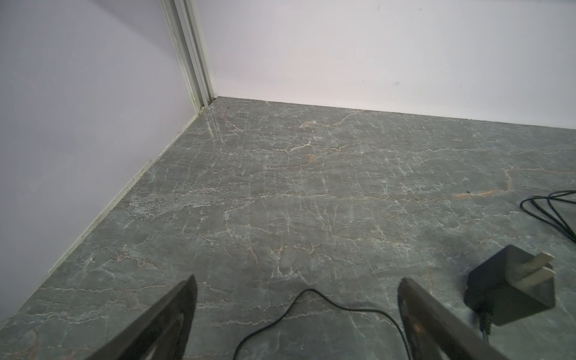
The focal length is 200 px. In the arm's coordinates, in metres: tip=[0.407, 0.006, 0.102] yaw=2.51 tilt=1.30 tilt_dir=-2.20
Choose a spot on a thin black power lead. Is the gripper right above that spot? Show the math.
Thin black power lead: at (349, 309)
Where the gripper would land: (289, 342)
Offset right in the image: about 0.050 m
Offset up in the image: about 0.020 m
Image right, in the arm's axes = (cos(yaw), sin(yaw)) = (cos(2.51), sin(2.51)) = (-0.807, 0.590)
Image up, in the arm's axes = (-sin(yaw), cos(yaw)) = (-0.590, -0.807)
Move = offset right * image right + offset up * image up = 0.050 * (-0.807, 0.590) + 0.020 * (-0.590, -0.807) = (-0.052, 0.013) m
Target = tip + move = (0.407, 0.006) + (-0.052, 0.013) = (0.355, 0.019) m
Length of the move = sqrt((-0.052)^2 + 0.013^2) = 0.054 m
Lined up (within 0.02 m)? 0.054 >= 0.02, so no
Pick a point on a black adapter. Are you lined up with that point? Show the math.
Black adapter: at (511, 283)
Where the gripper would land: (289, 342)
Offset right in the image: about 0.150 m
Offset up in the image: about 0.019 m
Image right, in the arm's axes = (cos(yaw), sin(yaw)) = (cos(2.51), sin(2.51)) = (-0.807, 0.590)
Image up, in the arm's axes = (-sin(yaw), cos(yaw)) = (-0.590, -0.807)
Move = offset right * image right + offset up * image up = 0.150 * (-0.807, 0.590) + 0.019 * (-0.590, -0.807) = (-0.132, 0.073) m
Target = tip + move = (0.407, 0.006) + (-0.132, 0.073) = (0.275, 0.079) m
Length of the move = sqrt((-0.132)^2 + 0.073^2) = 0.151 m
Lined up (within 0.02 m)? 0.151 >= 0.02, so no
